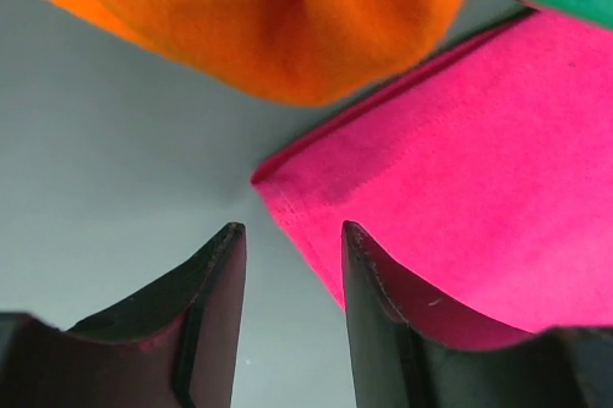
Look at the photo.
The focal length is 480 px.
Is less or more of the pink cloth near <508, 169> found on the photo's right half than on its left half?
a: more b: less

a

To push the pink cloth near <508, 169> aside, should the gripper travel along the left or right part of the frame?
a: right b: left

a

